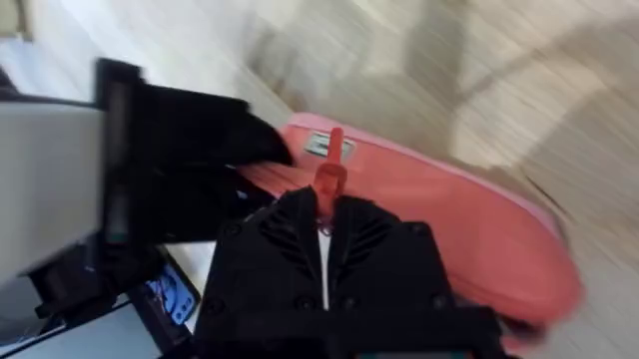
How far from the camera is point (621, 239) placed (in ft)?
0.721

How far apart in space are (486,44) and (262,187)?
0.173 m

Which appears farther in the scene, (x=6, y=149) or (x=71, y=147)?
(x=71, y=147)

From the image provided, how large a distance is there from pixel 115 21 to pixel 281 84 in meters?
0.265

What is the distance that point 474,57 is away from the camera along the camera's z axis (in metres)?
0.241

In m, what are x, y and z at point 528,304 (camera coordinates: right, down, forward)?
(0.101, 0.065, 0.181)

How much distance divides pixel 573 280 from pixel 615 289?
0.222 feet

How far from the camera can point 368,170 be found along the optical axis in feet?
0.799

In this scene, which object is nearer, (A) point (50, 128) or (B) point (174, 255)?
(A) point (50, 128)

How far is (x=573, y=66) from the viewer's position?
214 mm

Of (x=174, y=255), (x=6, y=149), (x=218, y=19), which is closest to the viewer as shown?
(x=6, y=149)

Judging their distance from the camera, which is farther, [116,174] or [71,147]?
[116,174]

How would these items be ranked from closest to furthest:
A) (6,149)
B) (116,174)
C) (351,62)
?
1. (6,149)
2. (116,174)
3. (351,62)

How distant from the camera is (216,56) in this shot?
0.368m

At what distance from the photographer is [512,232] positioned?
7.91 inches

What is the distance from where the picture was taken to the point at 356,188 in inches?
9.23

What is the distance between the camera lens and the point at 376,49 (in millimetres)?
276

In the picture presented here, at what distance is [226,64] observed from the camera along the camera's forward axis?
14.27 inches

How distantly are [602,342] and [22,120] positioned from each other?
1.076 ft

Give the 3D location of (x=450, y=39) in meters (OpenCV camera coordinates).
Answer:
(0.086, -0.092, 0.247)

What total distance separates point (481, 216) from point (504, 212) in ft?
0.043

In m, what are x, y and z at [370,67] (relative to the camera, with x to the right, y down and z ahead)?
(0.036, -0.083, 0.282)

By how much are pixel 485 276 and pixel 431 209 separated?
0.152ft
